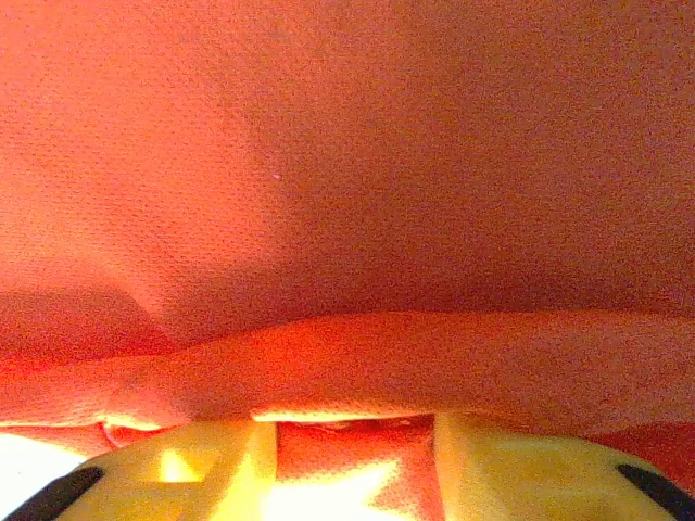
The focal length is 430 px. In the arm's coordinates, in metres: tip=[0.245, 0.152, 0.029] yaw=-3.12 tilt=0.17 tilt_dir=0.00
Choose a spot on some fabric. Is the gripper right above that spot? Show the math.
Fabric: at (225, 168)
Where the gripper would land: (355, 422)
Gap right in the picture ≈ -0.030 m
Gap up in the picture ≈ 0.051 m
Picture right, in the arm's axes = (cos(yaw), sin(yaw)) = (cos(-3.12), sin(-3.12)) = (-1.000, -0.022)
Picture up, in the arm's axes = (-sin(yaw), cos(yaw)) = (0.022, -1.000)
Move = gap right · picture right + gap up · picture up = -0.030 · (-1.000, -0.022) + 0.051 · (0.022, -1.000) = (0.031, -0.050) m
Goal = tip + move = (0.245, 0.152) + (0.031, -0.050) = (0.276, 0.102) m
Distance to move = √(0.031² + (-0.050)²) = 0.059 m
Lined up (within 0.02 m)? 0.059 ≥ 0.02, so no
